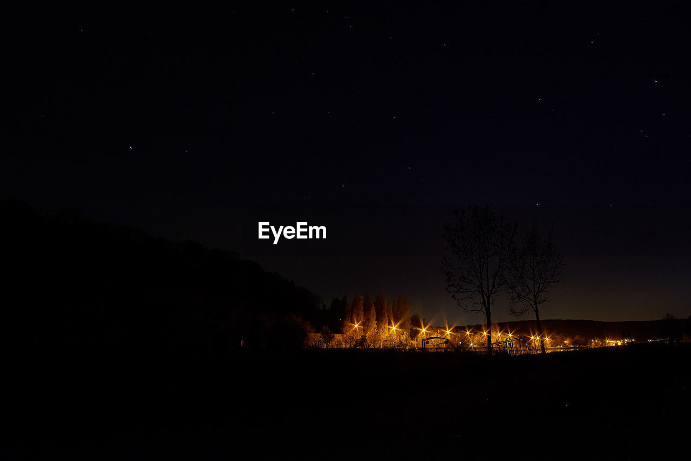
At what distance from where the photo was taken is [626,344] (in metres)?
30.5

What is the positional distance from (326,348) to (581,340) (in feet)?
159

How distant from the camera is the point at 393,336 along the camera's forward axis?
2532 inches

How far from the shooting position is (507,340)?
23.3 metres

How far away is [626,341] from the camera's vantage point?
4097cm

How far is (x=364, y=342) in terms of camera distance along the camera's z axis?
4312 centimetres

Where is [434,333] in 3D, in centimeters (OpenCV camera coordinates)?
(1408, 1626, 6844)

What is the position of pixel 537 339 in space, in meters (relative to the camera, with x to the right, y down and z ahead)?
(10.16, 5.73, 22.80)

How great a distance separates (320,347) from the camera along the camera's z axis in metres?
24.3

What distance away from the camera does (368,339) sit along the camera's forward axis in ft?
162

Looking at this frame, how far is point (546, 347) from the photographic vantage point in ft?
90.7

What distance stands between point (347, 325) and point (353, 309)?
954 centimetres

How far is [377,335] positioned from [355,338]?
29.6 feet

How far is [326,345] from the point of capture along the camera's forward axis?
2958 cm

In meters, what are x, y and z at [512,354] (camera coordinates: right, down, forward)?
(7.69, 5.71, 19.92)
